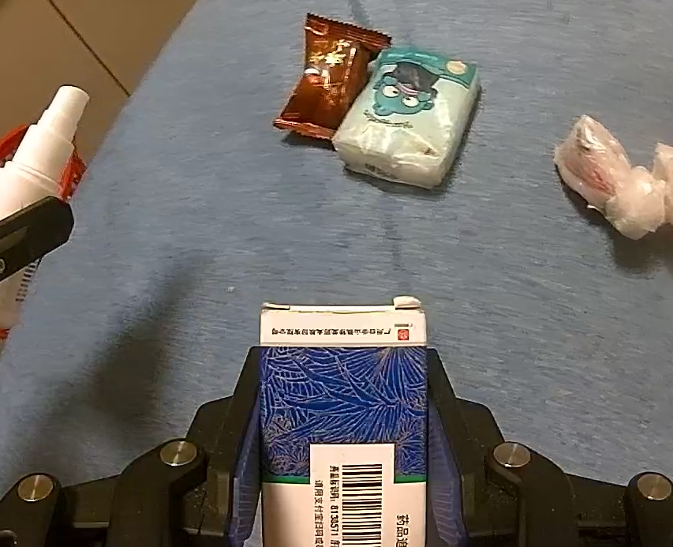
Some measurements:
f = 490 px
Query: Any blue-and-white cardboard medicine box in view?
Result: yes
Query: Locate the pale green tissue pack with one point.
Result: [411, 118]
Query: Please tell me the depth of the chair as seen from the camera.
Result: not found
